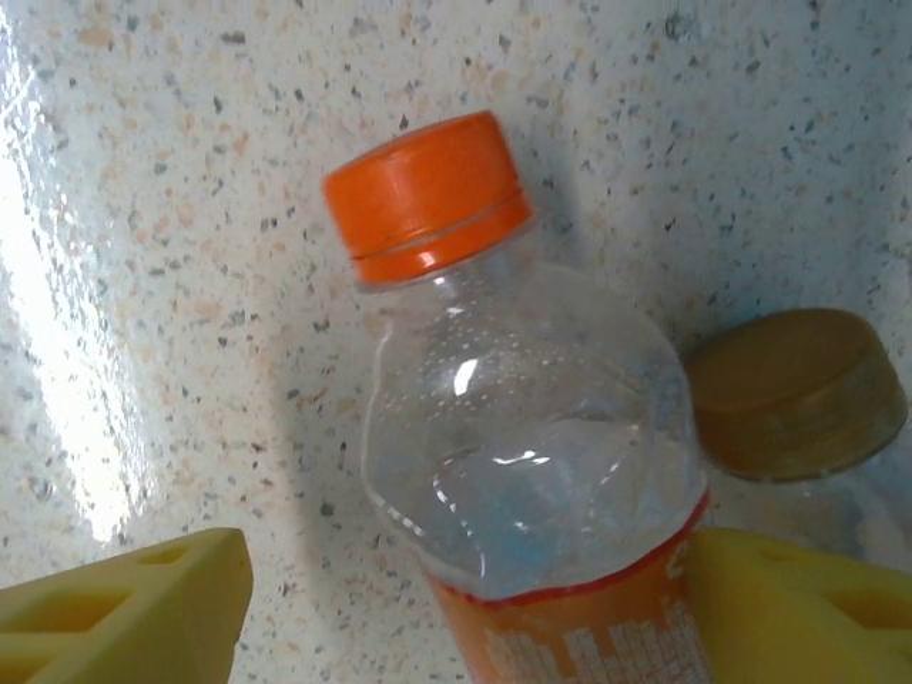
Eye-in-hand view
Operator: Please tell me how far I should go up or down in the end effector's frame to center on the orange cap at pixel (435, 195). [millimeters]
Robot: 55 millimeters up.
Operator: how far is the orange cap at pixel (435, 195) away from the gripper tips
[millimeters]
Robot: 59 millimeters.
